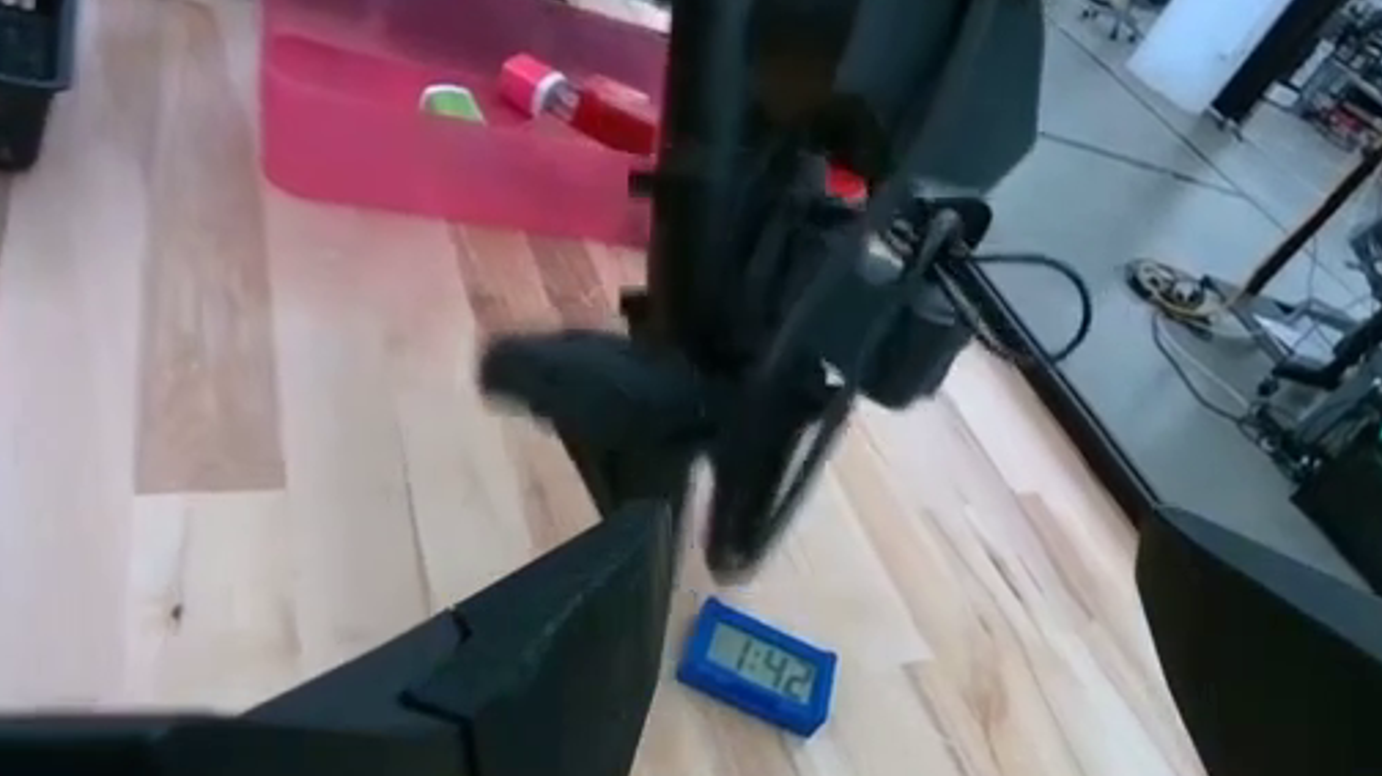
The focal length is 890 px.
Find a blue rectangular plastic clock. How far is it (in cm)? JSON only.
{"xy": [749, 667], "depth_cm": 35.6}
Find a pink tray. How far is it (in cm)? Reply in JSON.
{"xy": [382, 26], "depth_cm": 57.1}
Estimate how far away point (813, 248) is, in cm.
28.2
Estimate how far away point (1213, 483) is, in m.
2.669
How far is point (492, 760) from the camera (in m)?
0.062
